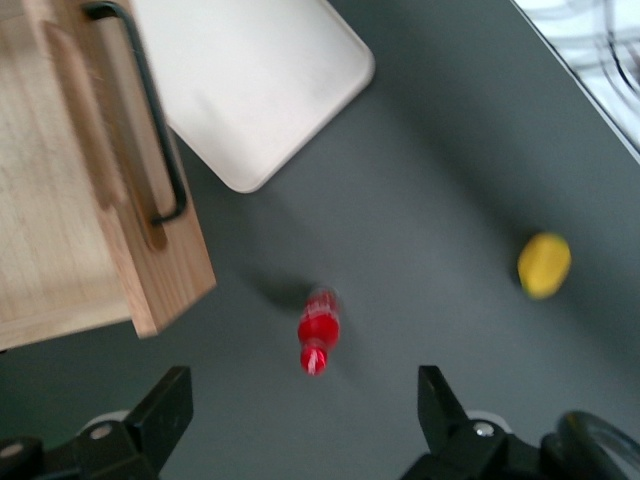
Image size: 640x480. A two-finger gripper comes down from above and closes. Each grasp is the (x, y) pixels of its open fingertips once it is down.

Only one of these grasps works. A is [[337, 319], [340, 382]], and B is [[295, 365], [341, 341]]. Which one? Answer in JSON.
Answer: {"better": "B", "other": "slips"}

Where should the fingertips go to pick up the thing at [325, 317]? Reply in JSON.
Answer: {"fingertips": [[294, 340], [339, 348]]}

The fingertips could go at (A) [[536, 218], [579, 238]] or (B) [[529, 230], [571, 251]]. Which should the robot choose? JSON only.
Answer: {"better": "B", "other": "misses"}

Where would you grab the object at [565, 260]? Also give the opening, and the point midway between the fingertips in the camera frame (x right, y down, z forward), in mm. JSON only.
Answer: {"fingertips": [[527, 294], [562, 239]], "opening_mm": 90, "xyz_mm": [309, 37, 538]}

